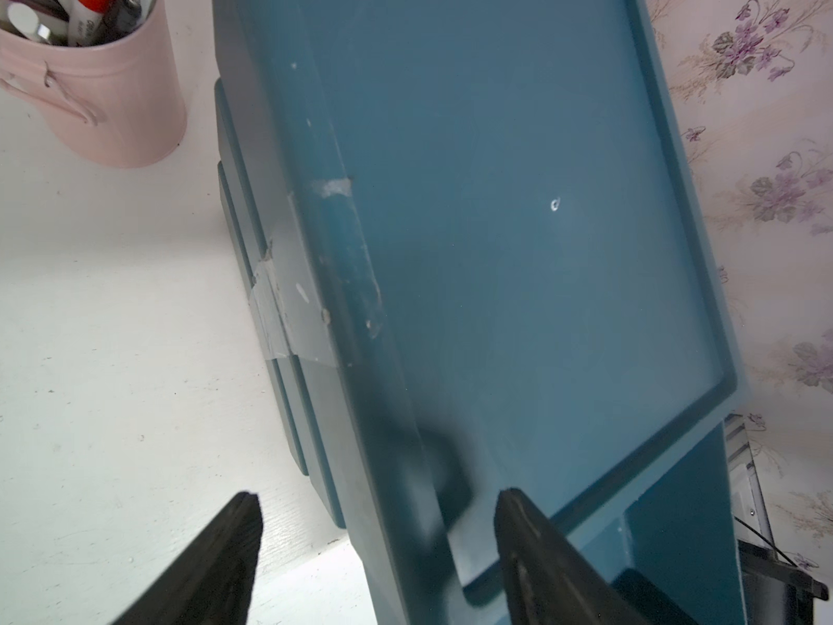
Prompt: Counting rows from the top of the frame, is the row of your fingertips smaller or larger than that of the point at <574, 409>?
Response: larger

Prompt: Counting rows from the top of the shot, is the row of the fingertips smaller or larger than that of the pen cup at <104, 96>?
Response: larger

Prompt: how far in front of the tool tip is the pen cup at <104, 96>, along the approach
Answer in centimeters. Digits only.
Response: 16.3

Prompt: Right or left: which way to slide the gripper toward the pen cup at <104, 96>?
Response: left

